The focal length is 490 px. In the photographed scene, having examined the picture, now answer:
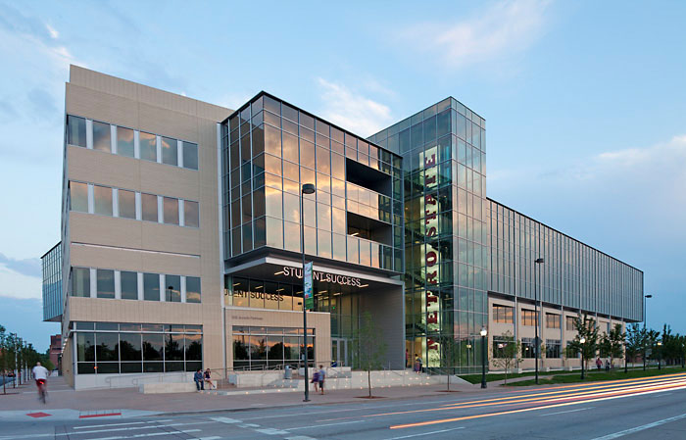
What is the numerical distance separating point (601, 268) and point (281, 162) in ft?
213

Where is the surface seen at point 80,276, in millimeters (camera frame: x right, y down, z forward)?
(-16270, 3528, 30312)

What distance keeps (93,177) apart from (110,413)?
18293mm

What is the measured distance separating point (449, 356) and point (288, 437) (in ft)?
86.0

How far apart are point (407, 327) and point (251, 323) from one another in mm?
15399

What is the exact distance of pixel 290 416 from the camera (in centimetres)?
1727

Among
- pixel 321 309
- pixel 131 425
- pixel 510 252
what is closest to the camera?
pixel 131 425

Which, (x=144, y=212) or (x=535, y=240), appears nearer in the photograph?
(x=144, y=212)

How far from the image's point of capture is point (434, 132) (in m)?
46.3

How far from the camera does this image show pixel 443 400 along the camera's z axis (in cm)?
2538

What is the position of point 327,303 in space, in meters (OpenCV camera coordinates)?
(-1.48, 8.11, 47.53)

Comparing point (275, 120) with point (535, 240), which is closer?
point (275, 120)

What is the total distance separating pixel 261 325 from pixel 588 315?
58217 mm

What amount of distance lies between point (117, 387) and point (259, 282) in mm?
12561

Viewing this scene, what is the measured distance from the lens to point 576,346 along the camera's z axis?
160 feet

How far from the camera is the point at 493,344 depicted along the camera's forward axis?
53.3 metres

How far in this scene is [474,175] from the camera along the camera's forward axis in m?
47.6

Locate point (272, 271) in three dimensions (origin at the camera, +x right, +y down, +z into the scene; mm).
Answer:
(-5245, 3888, 36562)

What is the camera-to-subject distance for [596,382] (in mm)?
41094

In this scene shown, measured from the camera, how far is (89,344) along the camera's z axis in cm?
2991

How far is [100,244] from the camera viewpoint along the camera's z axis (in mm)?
31328

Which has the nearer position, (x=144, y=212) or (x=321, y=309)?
(x=144, y=212)

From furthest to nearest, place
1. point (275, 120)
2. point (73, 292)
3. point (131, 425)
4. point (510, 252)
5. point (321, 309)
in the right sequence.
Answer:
point (510, 252) > point (321, 309) > point (275, 120) > point (73, 292) > point (131, 425)
